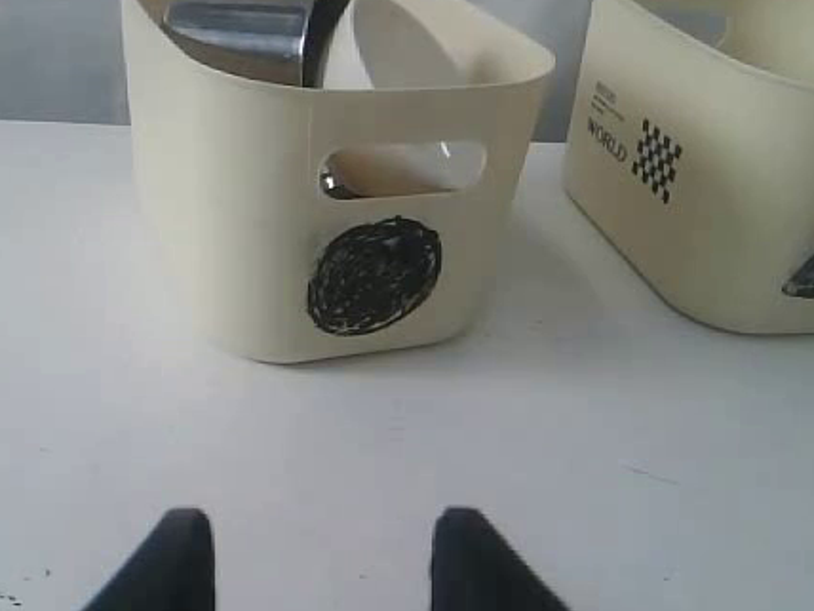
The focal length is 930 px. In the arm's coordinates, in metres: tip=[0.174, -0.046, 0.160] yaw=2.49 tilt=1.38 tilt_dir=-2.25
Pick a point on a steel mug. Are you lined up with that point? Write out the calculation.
Steel mug: pixel (257, 19)
Spot straight below the gripper: below the image
Offset right in the image ≈ -0.023 m
Offset up in the image ≈ 0.346 m
Image right, in the arm's axes = (cos(yaw), sin(yaw)) = (cos(2.49), sin(2.49)) = (-0.795, 0.606)
Image up, in the arm's axes = (-sin(yaw), cos(yaw)) = (-0.606, -0.795)
Move = offset right × image right + offset up × image up = -0.023 × (-0.795, 0.606) + 0.346 × (-0.606, -0.795) = (-0.191, -0.289) m
New position = tip + move = (0.174, -0.046) + (-0.191, -0.289) = (-0.017, -0.335) m
Distance to move = √((-0.191)² + (-0.289)²) = 0.346 m
Lined up (within 0.02 m)? 0.346 ≥ 0.02, so no
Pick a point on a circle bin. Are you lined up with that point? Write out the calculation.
Circle bin: pixel (333, 158)
Spot straight below the gripper: below the image
Offset right in the image ≈ 0.018 m
Offset up in the image ≈ 0.305 m
Image right, in the arm's axes = (cos(yaw), sin(yaw)) = (cos(2.49), sin(2.49)) = (-0.795, 0.606)
Image up, in the arm's axes = (-sin(yaw), cos(yaw)) = (-0.606, -0.795)
Move = offset right × image right + offset up × image up = 0.018 × (-0.795, 0.606) + 0.305 × (-0.606, -0.795) = (-0.199, -0.232) m
New position = tip + move = (0.174, -0.046) + (-0.199, -0.232) = (-0.025, -0.278) m
Distance to move = √((-0.199)² + (-0.232)²) = 0.306 m
Lined up (within 0.02 m)? 0.306 ≥ 0.02, so no
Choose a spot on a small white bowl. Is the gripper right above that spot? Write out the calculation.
Small white bowl: pixel (394, 50)
Spot straight below the gripper: below the image
Offset right in the image ≈ 0.042 m
Offset up in the image ≈ 0.346 m
Image right, in the arm's axes = (cos(yaw), sin(yaw)) = (cos(2.49), sin(2.49)) = (-0.795, 0.606)
Image up, in the arm's axes = (-sin(yaw), cos(yaw)) = (-0.606, -0.795)
Move = offset right × image right + offset up × image up = 0.042 × (-0.795, 0.606) + 0.346 × (-0.606, -0.795) = (-0.243, -0.250) m
New position = tip + move = (0.174, -0.046) + (-0.243, -0.250) = (-0.069, -0.296) m
Distance to move = √((-0.243)² + (-0.250)²) = 0.349 m
Lined up (within 0.02 m)? 0.349 ≥ 0.02, so no
